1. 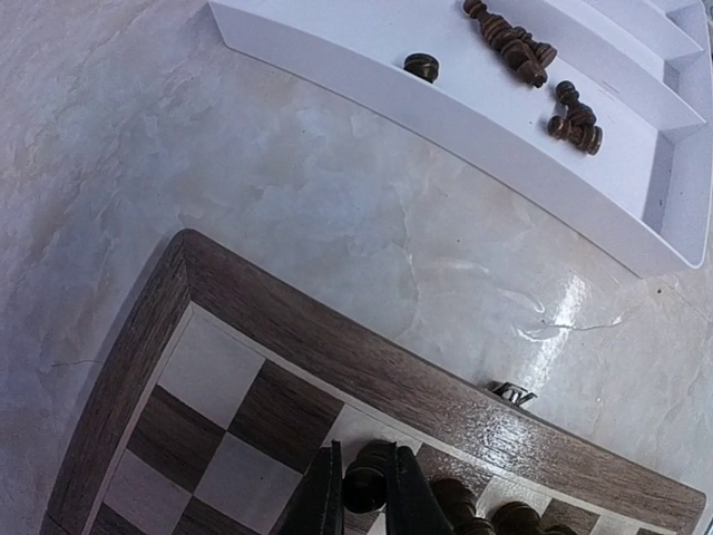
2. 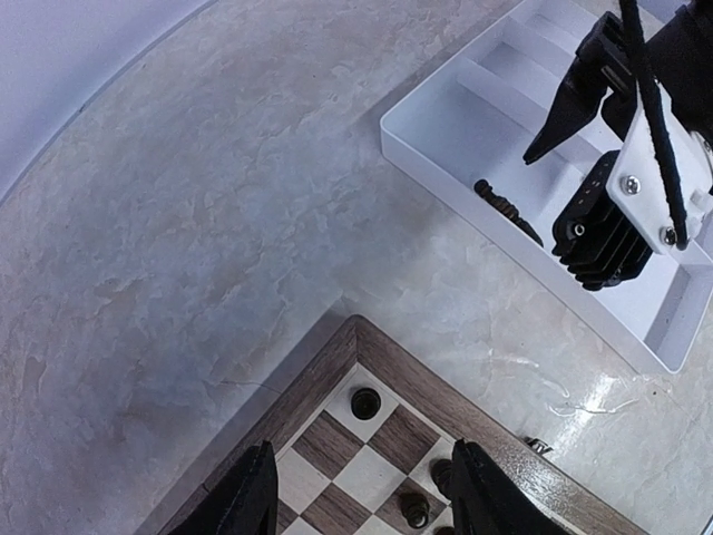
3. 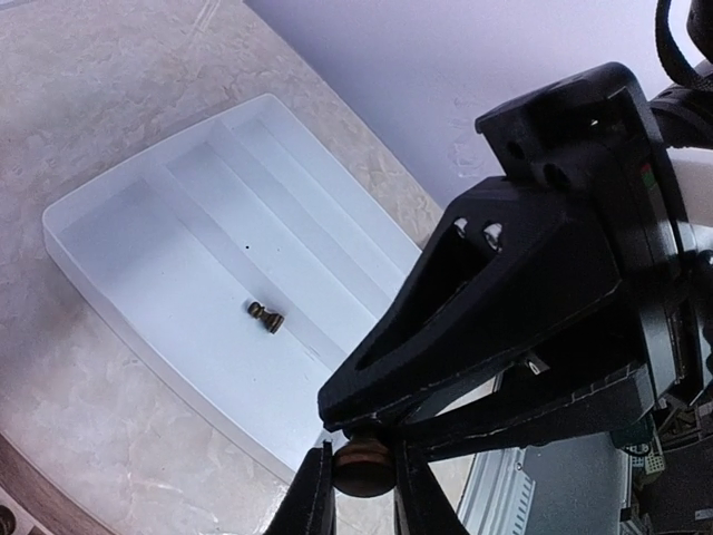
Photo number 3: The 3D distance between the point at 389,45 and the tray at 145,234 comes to 46.0cm.
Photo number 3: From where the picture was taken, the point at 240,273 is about 29.5cm away.
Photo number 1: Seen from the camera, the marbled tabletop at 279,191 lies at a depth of 16.6cm.
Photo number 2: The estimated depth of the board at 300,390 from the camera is 21.5cm.
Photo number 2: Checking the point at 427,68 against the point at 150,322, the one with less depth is the point at 150,322.
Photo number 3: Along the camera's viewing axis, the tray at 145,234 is 26.3cm out.
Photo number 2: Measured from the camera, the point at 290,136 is 29.3cm away.
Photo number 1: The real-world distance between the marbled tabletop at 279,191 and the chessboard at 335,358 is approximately 7.8cm.
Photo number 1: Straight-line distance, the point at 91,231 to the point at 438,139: 16.9cm.
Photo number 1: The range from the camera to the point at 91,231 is 15.9cm.
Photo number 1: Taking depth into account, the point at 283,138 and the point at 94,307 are 11.8cm apart.
